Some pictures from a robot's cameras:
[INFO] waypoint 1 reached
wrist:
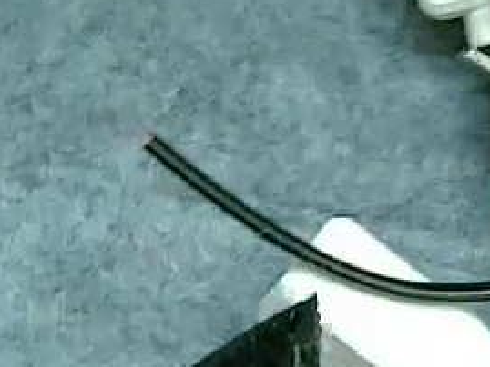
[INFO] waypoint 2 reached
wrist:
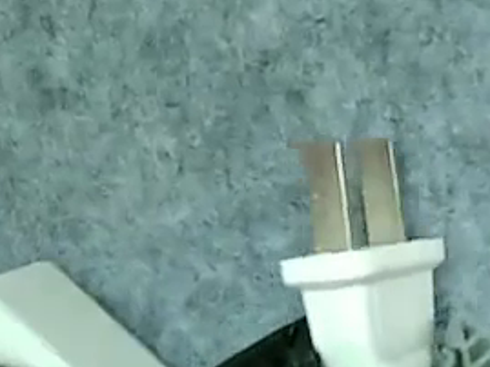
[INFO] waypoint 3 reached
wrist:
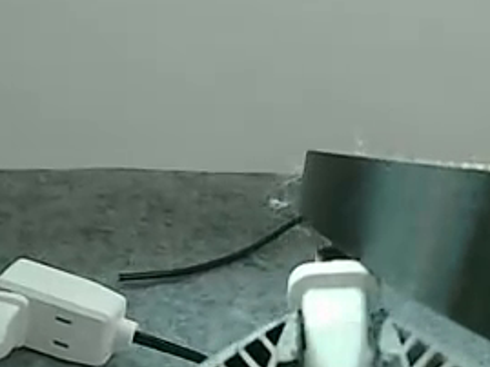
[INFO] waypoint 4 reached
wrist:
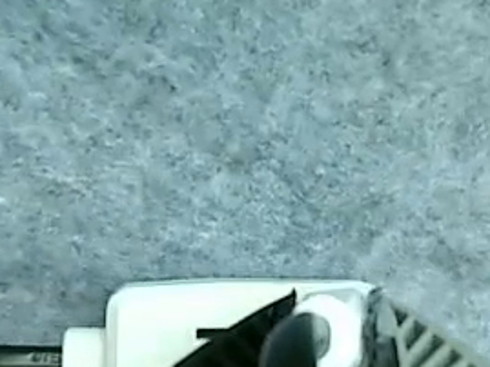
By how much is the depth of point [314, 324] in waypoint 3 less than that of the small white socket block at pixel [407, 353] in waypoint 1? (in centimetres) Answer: 2.6 cm.
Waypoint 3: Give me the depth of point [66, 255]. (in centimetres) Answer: Around 47.0 cm.
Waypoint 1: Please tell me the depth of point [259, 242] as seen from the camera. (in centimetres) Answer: Around 18.2 cm.
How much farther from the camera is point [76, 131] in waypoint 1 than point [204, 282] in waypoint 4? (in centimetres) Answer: 4.8 cm.
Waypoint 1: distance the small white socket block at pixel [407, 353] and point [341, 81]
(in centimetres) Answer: Around 5.9 cm.
